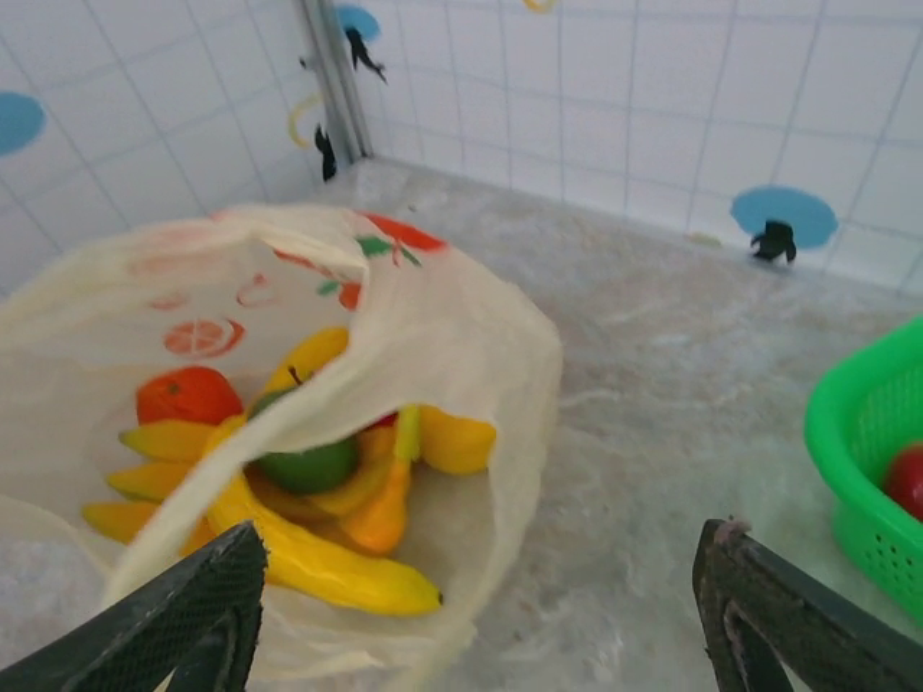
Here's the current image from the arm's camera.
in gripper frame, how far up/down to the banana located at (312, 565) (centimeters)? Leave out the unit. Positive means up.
-16.2
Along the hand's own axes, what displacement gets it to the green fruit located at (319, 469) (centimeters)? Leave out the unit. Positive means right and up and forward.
(-9.3, -14.0, 20.0)
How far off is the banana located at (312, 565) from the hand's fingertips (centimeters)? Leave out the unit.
23.5
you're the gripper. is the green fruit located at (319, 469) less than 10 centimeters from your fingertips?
No.
